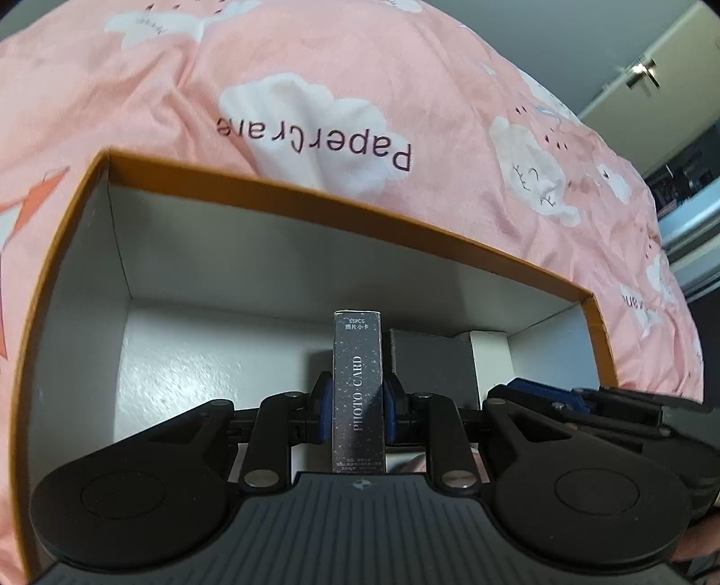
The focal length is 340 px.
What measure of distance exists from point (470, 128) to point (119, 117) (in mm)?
316

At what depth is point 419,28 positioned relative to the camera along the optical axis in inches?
11.83

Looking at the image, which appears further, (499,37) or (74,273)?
(499,37)

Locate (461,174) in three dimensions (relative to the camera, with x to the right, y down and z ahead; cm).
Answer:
(8.9, -11.2, 27.6)

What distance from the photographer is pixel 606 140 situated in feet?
4.894

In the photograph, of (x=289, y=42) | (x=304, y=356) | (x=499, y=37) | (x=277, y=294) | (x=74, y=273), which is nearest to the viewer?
(x=74, y=273)

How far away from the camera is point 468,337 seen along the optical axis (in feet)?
0.816

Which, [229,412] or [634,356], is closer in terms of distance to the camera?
[229,412]

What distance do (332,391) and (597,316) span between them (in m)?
0.205

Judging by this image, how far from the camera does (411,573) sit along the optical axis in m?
0.038

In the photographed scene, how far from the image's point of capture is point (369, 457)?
0.123 m

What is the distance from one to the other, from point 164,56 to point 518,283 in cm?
34.3

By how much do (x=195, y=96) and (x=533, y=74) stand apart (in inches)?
74.99

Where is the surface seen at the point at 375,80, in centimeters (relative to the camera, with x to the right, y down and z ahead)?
(1.3, -19.5, 25.1)

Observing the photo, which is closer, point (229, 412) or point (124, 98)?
point (229, 412)

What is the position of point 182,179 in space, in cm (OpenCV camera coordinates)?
(-6.1, -4.1, 9.7)

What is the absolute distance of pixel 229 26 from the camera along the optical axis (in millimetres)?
220

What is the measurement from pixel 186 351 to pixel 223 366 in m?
0.024

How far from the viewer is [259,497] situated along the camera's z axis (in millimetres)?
55

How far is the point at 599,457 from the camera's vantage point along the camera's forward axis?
0.183 feet

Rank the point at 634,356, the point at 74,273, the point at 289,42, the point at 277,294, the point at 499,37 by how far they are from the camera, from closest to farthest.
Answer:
the point at 74,273, the point at 277,294, the point at 289,42, the point at 634,356, the point at 499,37

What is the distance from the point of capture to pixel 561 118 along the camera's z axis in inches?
25.41

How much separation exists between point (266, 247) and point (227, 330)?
0.079m
